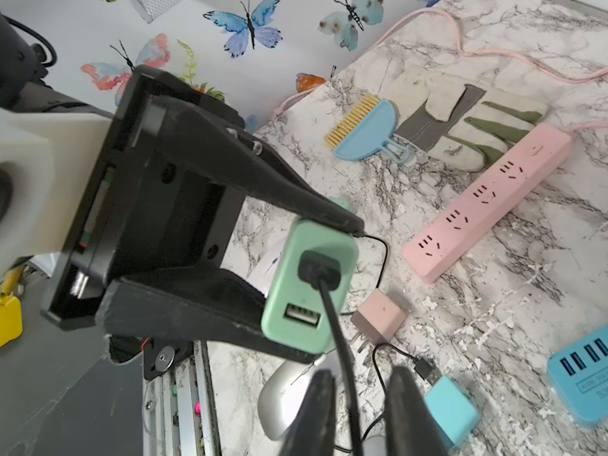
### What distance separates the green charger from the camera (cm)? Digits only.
12.5

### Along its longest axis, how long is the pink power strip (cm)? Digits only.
22.7

